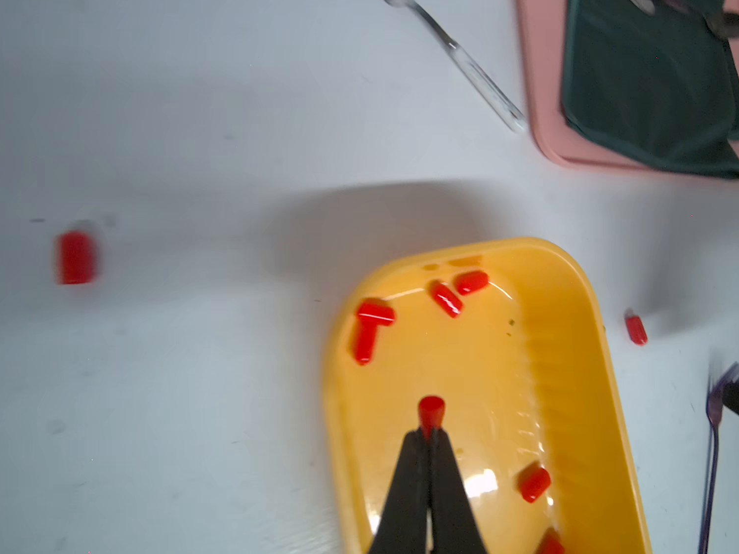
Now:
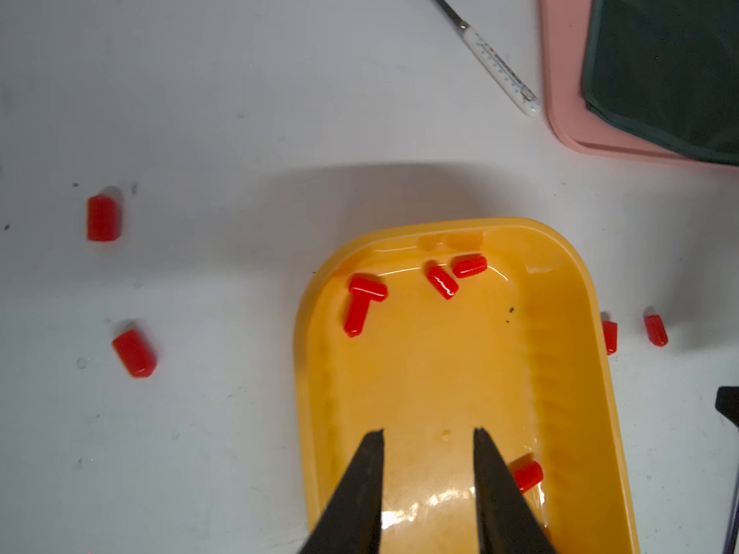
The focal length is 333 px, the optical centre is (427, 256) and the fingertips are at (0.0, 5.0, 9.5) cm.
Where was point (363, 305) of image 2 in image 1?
[371, 331]
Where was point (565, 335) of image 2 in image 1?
[568, 343]
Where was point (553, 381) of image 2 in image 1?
[556, 389]
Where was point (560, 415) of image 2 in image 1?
[565, 421]
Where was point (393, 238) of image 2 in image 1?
[406, 267]
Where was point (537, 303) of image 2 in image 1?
[537, 314]
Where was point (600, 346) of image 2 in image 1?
[604, 353]
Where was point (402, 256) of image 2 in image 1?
[408, 277]
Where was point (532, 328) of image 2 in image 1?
[533, 339]
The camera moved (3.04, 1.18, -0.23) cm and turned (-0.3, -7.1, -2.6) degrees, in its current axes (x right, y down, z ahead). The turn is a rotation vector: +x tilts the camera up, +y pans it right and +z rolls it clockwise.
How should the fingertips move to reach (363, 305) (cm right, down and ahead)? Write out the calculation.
Match in image 1: (371, 331)
Lens distortion: small
Without the rotation = (371, 331) rotated by (0.3, 7.1, 2.6) degrees = (410, 327)
Disparity in x = 410 - 363 = 47 px
Pixels from centre = 410 - 427 = -17 px
Depth = (focal length * move right - pixels from centre * move ahead) / disparity = (333 * 3.04 - (-17) * (-0.23)) / 47 = (1012.32 - 3.91) / 47 = 1008.41 / 47 = 21.5 cm
Right of the camera ≈ -4.1 cm
Down from the camera ≈ 3.0 cm
From the fingertips = (right, down, depth) - fingertips = (-4.1, 3.0, 21.5) - (0.0, 5.0, 9.5) = (-4.1, -2.0, 12.0) cm
Would the fingertips close on that exact spot? no
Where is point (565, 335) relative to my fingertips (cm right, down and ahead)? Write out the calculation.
Match in image 1: (568, 343)
Lens distortion: small
Without the rotation = (568, 343) rotated by (0.3, 7.1, 2.6) degrees = (615, 354)
Disparity in x = 615 - 565 = 50 px
Pixels from centre = 615 - 427 = 188 px
Depth = (focal length * move right - pixels from centre * move ahead) / disparity = (333 * 3.04 - 188 * (-0.23)) / 50 = (1012.32 - (-43.24)) / 50 = 1055.56 / 50 = 21.1 cm
Right of the camera ≈ 8.8 cm
Down from the camera ≈ 4.7 cm
From the fingertips = (right, down, depth) - fingertips = (8.8, 4.7, 21.1) - (0.0, 5.0, 9.5) = (8.8, -0.3, 11.6) cm
Would the fingertips close on that exact spot? no
